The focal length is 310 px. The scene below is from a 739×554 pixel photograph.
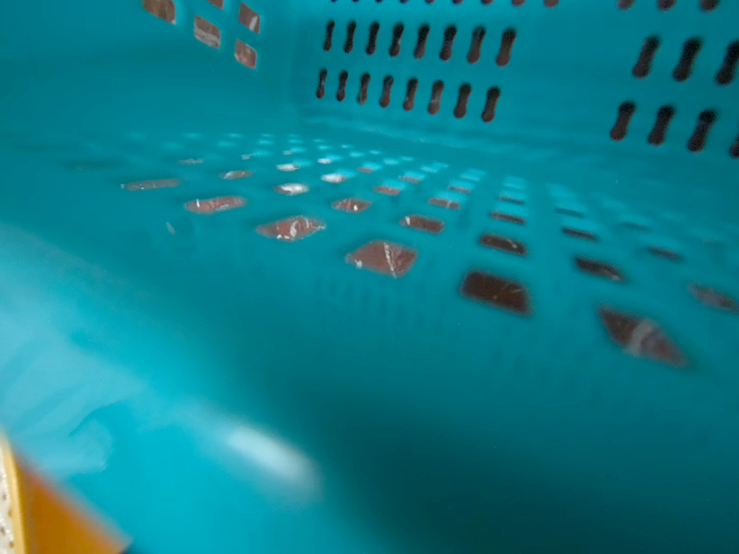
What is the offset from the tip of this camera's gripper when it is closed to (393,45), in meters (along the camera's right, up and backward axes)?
(0.007, 0.126, -0.013)

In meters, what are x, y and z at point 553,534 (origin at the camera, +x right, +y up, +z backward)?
(0.014, -0.018, -0.024)

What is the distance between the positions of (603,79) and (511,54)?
0.026m

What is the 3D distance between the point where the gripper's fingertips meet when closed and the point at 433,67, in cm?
11.7

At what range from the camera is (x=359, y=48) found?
0.364 ft

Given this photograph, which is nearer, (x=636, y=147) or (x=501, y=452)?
(x=501, y=452)

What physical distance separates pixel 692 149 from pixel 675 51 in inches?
0.93

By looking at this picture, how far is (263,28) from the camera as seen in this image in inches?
4.36

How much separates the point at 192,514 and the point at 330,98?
12.1 cm

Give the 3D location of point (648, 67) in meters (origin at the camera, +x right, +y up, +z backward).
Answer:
(0.074, 0.052, -0.082)

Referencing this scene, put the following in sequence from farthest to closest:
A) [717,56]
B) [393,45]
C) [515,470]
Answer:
[393,45], [717,56], [515,470]

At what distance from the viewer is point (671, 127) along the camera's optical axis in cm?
8.2

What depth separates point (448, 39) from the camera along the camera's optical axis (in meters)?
0.102

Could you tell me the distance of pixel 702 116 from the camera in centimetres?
8.0

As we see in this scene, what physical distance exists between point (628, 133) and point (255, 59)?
4.72 inches

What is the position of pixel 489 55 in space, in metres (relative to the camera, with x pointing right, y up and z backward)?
(0.037, 0.064, -0.096)

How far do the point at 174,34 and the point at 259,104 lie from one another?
0.096 feet

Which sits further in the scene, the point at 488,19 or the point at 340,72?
the point at 340,72

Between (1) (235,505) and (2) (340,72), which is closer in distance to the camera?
(1) (235,505)

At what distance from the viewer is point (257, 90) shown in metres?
0.114

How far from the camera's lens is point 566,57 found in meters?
0.089

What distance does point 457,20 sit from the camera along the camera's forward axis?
0.098 metres

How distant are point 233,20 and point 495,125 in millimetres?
91

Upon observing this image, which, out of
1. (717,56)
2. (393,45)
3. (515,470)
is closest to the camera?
(515,470)

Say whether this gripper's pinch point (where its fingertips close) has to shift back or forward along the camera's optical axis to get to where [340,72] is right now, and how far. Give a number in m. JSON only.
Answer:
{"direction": "forward", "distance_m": 0.020}

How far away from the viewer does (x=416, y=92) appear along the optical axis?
0.106 metres
